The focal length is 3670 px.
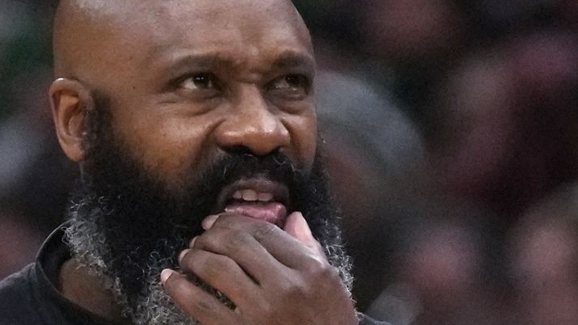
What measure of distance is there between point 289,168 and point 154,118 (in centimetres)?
22

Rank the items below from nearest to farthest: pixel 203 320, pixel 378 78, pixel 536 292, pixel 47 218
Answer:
pixel 203 320 → pixel 536 292 → pixel 47 218 → pixel 378 78

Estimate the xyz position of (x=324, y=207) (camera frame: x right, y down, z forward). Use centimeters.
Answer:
(5, 7, 547)

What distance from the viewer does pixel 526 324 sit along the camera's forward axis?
1129 centimetres

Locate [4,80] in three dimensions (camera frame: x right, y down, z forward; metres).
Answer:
(-1.30, -0.38, 16.82)

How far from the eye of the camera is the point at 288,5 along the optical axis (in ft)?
18.0

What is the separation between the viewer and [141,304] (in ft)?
17.6

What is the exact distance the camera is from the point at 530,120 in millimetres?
13428

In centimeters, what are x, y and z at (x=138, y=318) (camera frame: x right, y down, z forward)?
(-22, 23, 537)

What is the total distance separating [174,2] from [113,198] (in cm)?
36

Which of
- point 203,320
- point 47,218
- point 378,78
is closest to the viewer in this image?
point 203,320

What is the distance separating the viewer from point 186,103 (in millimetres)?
5277

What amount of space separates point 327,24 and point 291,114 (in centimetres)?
1030

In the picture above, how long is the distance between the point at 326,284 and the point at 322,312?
40 millimetres

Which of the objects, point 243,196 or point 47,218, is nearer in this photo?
point 243,196

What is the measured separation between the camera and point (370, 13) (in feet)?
51.1

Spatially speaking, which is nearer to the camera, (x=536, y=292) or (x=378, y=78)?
(x=536, y=292)

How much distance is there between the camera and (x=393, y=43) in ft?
49.9

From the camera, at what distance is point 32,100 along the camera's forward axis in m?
15.4

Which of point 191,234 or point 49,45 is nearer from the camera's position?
point 191,234

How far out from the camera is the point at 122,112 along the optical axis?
5413 millimetres

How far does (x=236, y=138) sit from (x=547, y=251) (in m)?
4.75

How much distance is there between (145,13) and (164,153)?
213 mm
